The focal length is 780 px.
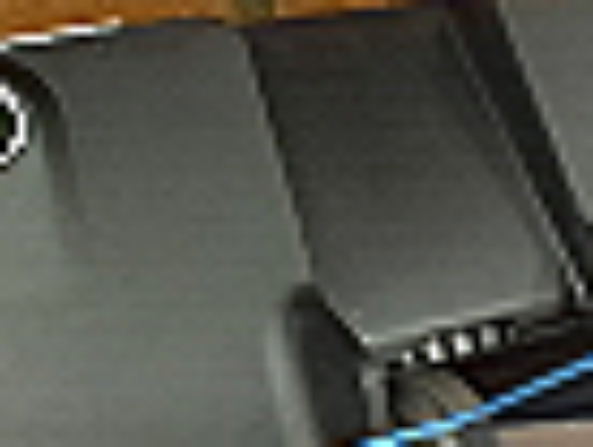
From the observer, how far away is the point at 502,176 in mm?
543

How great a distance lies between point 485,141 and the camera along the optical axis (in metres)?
0.55

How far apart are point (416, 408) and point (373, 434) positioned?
49 millimetres

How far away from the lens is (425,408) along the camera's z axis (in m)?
0.38

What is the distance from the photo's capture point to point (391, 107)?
0.54 meters

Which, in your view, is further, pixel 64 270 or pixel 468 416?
pixel 64 270

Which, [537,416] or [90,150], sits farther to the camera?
[90,150]

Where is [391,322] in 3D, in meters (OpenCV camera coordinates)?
(0.056, 0.059, 0.483)

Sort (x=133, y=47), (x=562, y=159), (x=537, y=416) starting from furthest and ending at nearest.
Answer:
(x=562, y=159), (x=133, y=47), (x=537, y=416)

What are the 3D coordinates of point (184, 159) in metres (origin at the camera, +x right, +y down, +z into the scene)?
(-0.066, -0.038, 0.451)

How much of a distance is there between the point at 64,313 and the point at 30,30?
405mm

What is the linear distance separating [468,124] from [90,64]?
0.857ft

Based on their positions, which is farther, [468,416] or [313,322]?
[313,322]

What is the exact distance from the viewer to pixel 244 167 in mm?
458

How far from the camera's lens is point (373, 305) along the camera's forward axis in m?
0.48

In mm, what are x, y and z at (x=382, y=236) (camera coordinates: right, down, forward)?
(53, 8, 502)

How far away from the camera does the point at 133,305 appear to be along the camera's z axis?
424 mm

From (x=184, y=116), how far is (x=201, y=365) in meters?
0.14

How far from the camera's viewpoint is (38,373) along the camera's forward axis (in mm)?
404

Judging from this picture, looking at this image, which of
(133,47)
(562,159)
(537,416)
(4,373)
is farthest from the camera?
(562,159)

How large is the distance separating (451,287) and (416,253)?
0.098 ft

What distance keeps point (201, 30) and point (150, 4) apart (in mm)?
317

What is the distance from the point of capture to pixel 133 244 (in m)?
0.43
